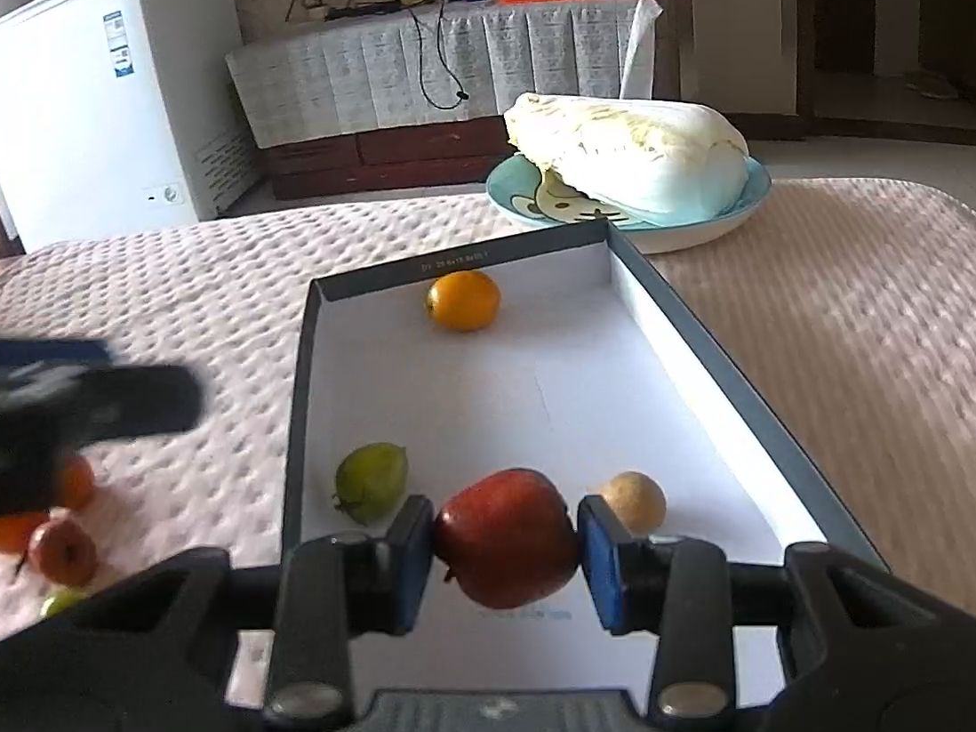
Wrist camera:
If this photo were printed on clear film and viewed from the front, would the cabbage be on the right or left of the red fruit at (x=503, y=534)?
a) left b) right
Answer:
b)
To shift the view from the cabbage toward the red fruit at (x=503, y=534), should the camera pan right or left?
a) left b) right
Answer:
a)
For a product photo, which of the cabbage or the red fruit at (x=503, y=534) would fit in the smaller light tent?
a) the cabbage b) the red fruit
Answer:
b)
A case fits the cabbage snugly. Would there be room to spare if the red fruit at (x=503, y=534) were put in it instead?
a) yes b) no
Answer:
a)
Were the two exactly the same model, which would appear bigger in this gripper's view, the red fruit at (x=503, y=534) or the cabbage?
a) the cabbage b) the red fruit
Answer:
b)
